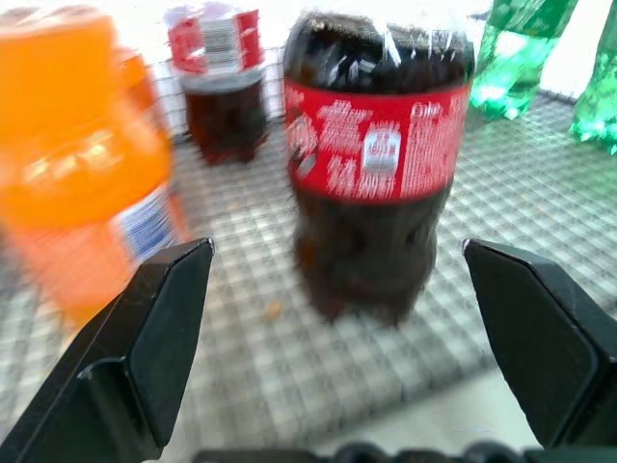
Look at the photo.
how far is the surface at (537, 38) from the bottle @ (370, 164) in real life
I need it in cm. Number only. 27.4
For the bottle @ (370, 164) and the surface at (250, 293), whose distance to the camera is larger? surface at (250, 293)
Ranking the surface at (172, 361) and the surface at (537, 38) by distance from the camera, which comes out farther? surface at (537, 38)
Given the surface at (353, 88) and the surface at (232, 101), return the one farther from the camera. surface at (232, 101)
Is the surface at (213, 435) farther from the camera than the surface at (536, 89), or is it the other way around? surface at (536, 89)
